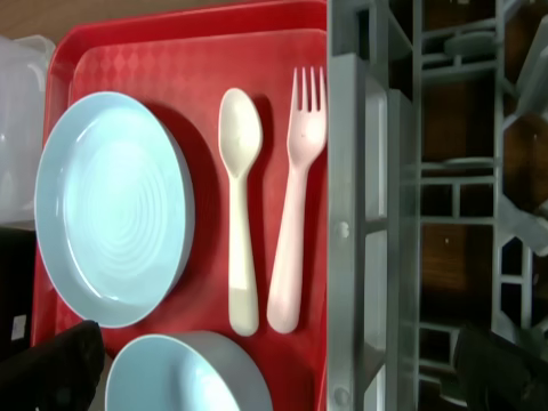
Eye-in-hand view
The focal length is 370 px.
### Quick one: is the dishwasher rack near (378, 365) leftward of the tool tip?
nope

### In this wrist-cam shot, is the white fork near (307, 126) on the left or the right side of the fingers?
right

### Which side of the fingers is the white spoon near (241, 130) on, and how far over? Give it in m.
0.025 meters left

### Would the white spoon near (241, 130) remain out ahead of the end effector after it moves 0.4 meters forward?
nope

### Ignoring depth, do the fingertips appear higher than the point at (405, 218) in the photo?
nope

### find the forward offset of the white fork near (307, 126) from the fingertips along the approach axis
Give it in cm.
14.3 centimeters

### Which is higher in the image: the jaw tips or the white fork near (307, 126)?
the white fork near (307, 126)

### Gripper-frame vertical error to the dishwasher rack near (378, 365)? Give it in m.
0.035 meters down

